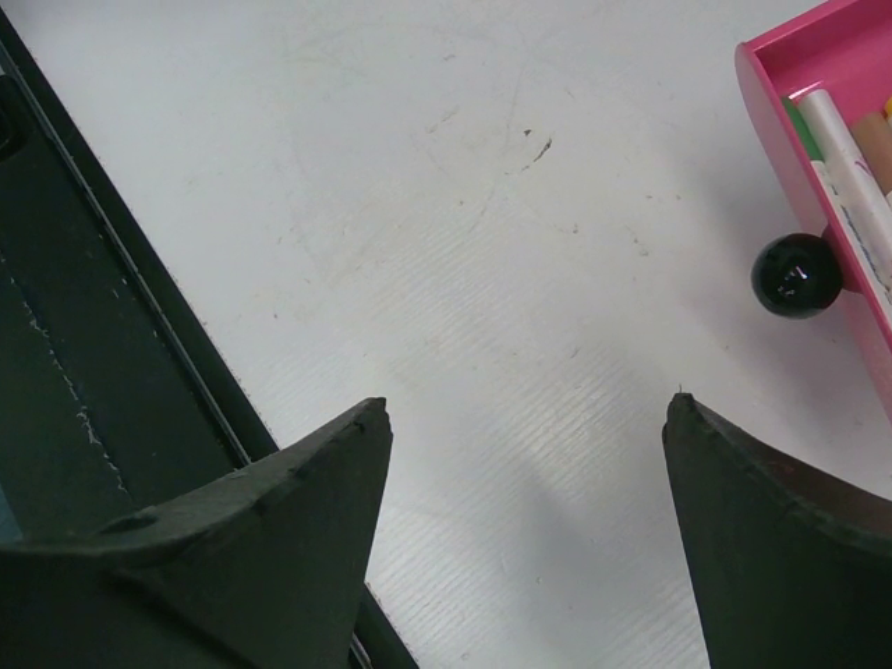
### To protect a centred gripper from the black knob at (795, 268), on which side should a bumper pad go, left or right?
right

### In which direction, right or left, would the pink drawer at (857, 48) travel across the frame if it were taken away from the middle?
right

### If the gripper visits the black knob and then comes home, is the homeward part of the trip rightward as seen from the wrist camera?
no

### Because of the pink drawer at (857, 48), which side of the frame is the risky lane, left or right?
right

